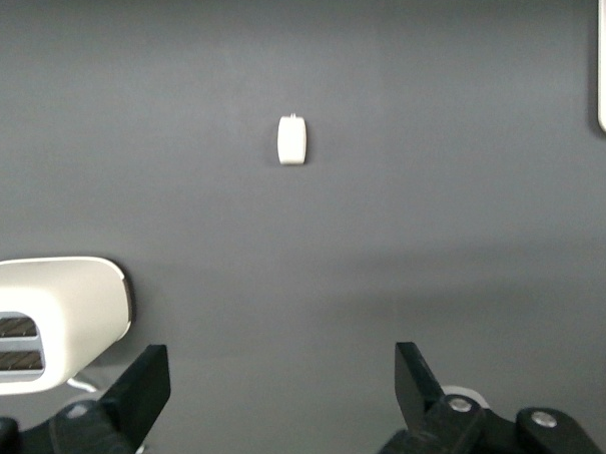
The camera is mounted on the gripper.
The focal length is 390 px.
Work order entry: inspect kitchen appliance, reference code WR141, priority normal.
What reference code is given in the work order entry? The reference code is WR141.
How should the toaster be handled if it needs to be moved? Make sure it is unplugged and cool, then hold it by its outer sides.
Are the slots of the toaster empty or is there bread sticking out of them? No bread is sticking out of the slots.
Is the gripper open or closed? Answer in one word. Open
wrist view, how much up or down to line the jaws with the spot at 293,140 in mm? 140 mm up.
